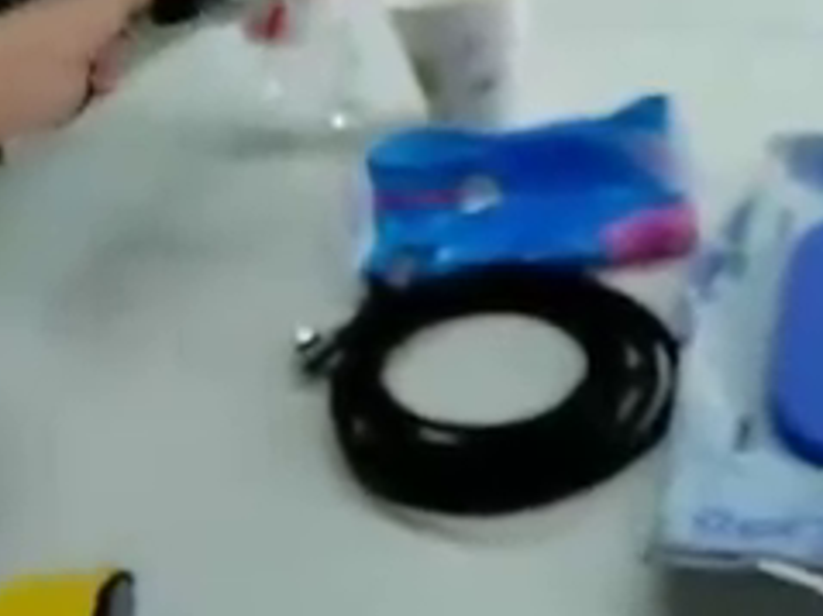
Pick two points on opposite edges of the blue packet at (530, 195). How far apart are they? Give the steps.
Physical size ≈ 12.6 cm
Endpoints: (373, 217), (677, 175)
Size in the image = √((677 - 373)² + (217 - 175)²) = 307 px
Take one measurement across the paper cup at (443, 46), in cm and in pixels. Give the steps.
Physical size ≈ 5.5 cm
Endpoints: (404, 46), (518, 46)
Size in the image = 518 - 404 = 114 px
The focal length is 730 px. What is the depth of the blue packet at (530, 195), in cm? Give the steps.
Depth = focal length × physical size / size in the image = 730 × 12.6 / 307 = 30.0 cm
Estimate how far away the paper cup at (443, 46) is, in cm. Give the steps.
Depth = focal length × physical size / size in the image = 730 × 5.5 / 114 = 35.2 cm
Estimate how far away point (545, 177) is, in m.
0.300
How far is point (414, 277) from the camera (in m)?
0.274
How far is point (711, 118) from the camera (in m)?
0.360
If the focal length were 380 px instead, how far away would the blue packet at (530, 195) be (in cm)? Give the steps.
Depth = focal length × physical size / size in the image = 380 × 12.6 / 307 = 15.6 cm
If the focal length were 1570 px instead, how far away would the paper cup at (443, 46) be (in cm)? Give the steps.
Depth = focal length × physical size / size in the image = 1570 × 5.5 / 114 = 75.7 cm
